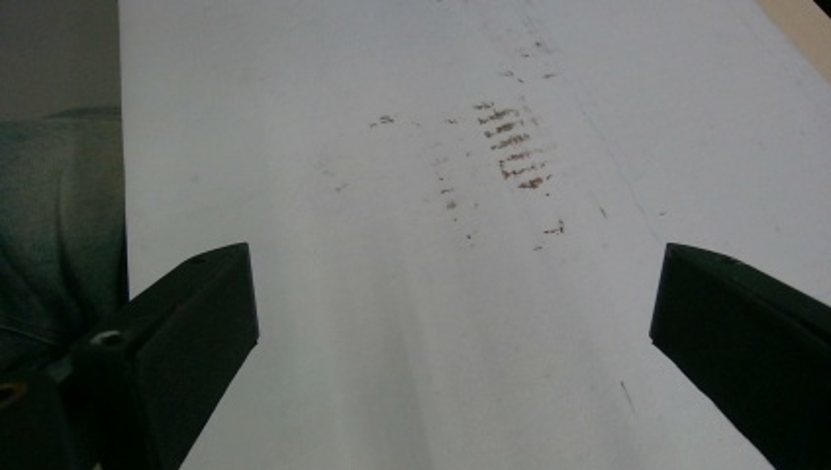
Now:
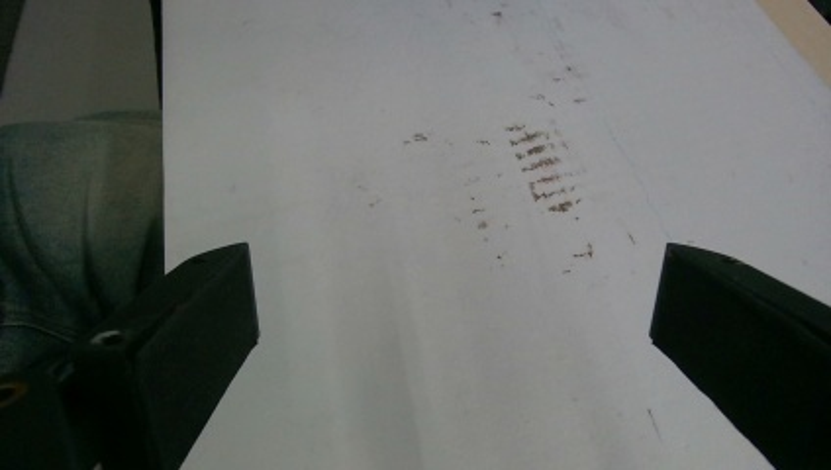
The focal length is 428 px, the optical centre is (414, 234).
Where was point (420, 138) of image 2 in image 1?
[386, 120]
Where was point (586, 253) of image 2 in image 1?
[558, 229]
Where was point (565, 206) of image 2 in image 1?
[535, 183]
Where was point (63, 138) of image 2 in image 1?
[30, 137]
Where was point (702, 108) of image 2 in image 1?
[674, 78]
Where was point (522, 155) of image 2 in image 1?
[491, 133]
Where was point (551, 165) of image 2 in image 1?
[521, 142]
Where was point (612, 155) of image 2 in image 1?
[583, 129]
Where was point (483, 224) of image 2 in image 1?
[452, 204]
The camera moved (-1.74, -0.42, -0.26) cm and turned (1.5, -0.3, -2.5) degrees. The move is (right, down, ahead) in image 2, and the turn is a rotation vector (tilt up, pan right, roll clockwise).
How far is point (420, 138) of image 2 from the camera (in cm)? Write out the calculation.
Match in image 1: (386, 120)
Lens distortion: small
With the camera's turn undone = (386, 120) rotated by (-1.5, 0.3, 2.5) degrees = (393, 131)
Shift in x = 393 − 420 = -27 px
Pixels from centre = 393 − 414 = -21 px
Depth = (focal length × move right − pixels from centre × move ahead) / shift = (428 × (-1.74) − (-21) × (-0.26)) / (-27) = (-744.72 − 5.46) / (-27) = -750.18 / (-27) = 27.8 cm
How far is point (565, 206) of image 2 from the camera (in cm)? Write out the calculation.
Match in image 1: (535, 183)
Lens distortion: small
With the camera's turn undone = (535, 183) rotated by (-1.5, 0.3, 2.5) degrees = (539, 200)
Shift in x = 539 − 565 = -26 px
Pixels from centre = 539 − 414 = 125 px
Depth = (focal length × move right − pixels from centre × move ahead) / shift = (428 × (-1.74) − 125 × (-0.26)) / (-26) = (-744.72 − (-32.5)) / (-26) = -712.22 / (-26) = 27.4 cm
